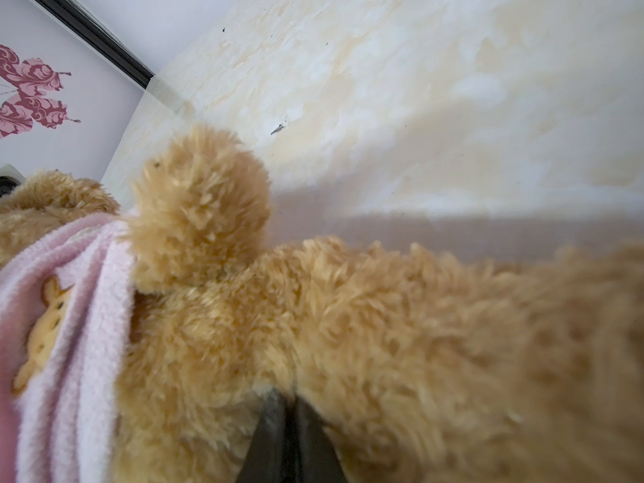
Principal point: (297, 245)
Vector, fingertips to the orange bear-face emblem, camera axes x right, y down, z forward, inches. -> (-3.6, -0.6, 0.4)
